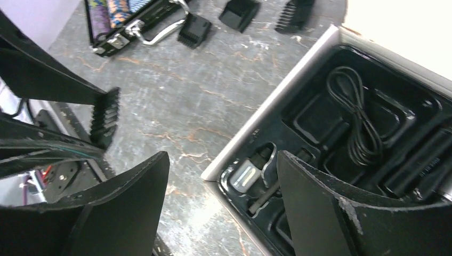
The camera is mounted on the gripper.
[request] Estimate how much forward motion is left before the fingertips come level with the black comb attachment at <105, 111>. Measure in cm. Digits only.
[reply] 5.4
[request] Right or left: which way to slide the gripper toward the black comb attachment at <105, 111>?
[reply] left
